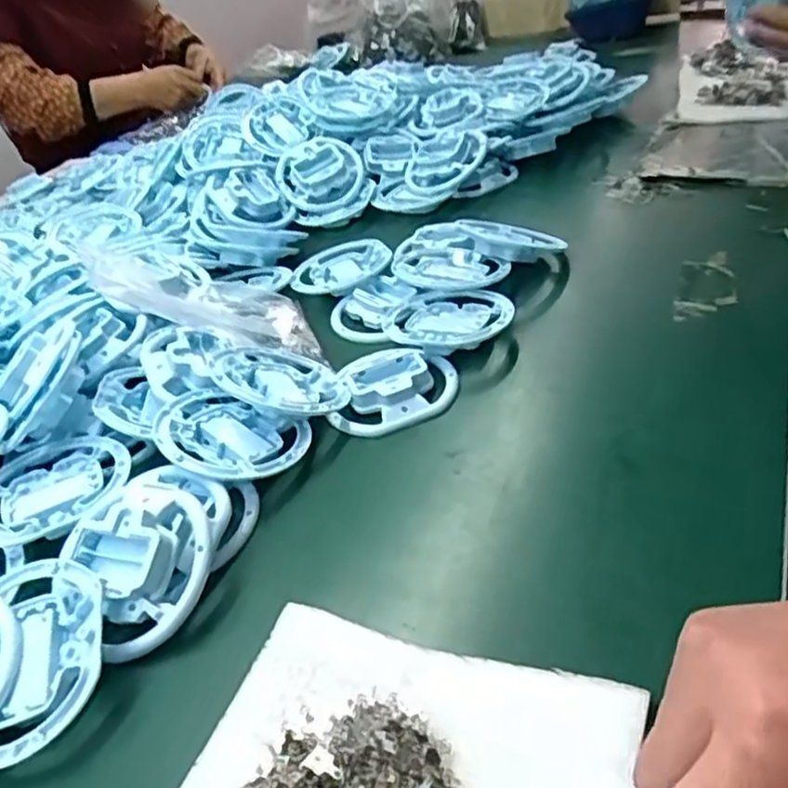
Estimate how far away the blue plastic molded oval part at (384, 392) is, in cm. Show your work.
Edges: (326, 416), (457, 372)
True span ≈ 10.3 cm
Span in pixels = sqrt((457 - 326)^2 + (416 - 372)^2) = 138 px
Focal length ≈ 690 px
Depth = focal length * true span / span in pixels = 690 * 10.3 / 138 = 51.5 cm
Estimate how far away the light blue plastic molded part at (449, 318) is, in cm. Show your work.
Edges: (382, 325), (512, 320)
True span ≈ 10.6 cm
Span in pixels = sqrt((512 - 382)^2 + (325 - 320)^2) = 130 px
Depth = focal length * true span / span in pixels = 690 * 10.6 / 130 = 56.3 cm
